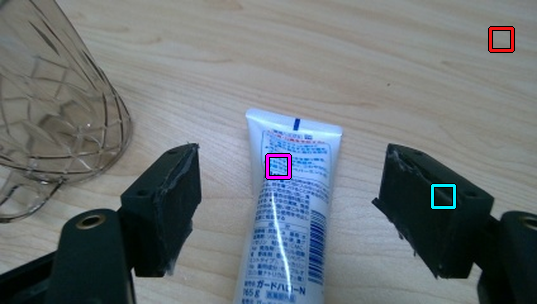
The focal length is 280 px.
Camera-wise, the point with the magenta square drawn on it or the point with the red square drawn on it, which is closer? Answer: The point with the magenta square drawn on it, it seems.
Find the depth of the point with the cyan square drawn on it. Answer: The depth is 71mm.
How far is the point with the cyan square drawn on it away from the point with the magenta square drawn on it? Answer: Estimated: 80mm.
